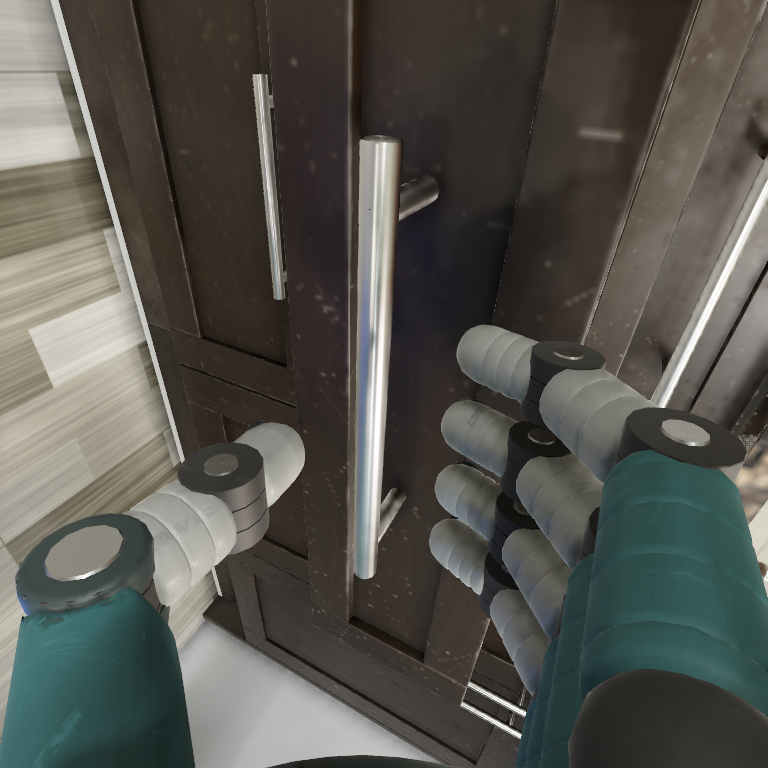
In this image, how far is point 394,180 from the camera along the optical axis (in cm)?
13.0

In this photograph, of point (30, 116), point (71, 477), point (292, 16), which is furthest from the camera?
point (71, 477)

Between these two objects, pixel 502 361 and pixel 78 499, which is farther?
pixel 78 499

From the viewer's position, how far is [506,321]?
0.589 feet

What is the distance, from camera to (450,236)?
181mm

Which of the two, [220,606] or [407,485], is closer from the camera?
[407,485]

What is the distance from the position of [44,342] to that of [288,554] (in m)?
0.524

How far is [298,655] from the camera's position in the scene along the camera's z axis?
1117 mm

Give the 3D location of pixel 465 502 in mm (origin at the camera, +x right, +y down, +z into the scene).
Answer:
(24, 34, 136)

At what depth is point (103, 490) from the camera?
2.784 ft

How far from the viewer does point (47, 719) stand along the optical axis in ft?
0.211

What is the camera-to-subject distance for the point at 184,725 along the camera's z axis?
7.2cm

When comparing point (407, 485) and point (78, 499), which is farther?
point (78, 499)

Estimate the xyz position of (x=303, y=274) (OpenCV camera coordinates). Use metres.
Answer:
(-0.037, -0.050, 0.213)

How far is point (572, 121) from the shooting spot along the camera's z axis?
13.8 centimetres

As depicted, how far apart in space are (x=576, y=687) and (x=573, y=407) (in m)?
0.048

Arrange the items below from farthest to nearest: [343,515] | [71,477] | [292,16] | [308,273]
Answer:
[71,477]
[343,515]
[308,273]
[292,16]

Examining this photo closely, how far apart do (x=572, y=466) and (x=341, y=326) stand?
13.6 centimetres

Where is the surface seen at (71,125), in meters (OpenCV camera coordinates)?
(-0.417, -0.345, 0.625)

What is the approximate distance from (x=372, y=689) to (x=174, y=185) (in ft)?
3.406

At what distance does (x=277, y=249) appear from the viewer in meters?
0.466

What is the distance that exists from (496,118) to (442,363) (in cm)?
9.8

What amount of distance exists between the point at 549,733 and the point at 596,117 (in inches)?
5.85
